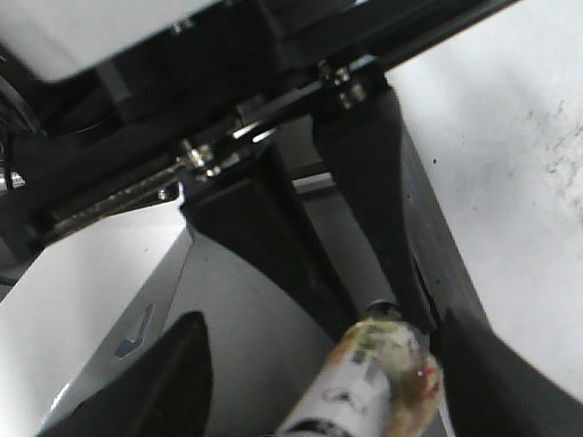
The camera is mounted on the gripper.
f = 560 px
Q1. Which would the camera see as farther away: point (x=119, y=348) or point (x=281, y=216)?
A1. Point (x=119, y=348).

Q2. Between point (x=421, y=31) and point (x=557, y=299), which is at greater depth?
A2. Point (x=557, y=299).

Q3. Is point (x=495, y=154) nearer the camera than point (x=175, y=82), or is it the reverse?
A3. Point (x=175, y=82).

Q4. For this image, determine the depth of point (x=135, y=252).
A4. 0.421 meters.

Q5. What distance is there between point (x=557, y=299) and point (x=495, y=154)?
A5. 0.070 meters.

Q6. Kindly provide the distance between point (x=281, y=216) and point (x=421, y=31).
A6. 0.059 meters.

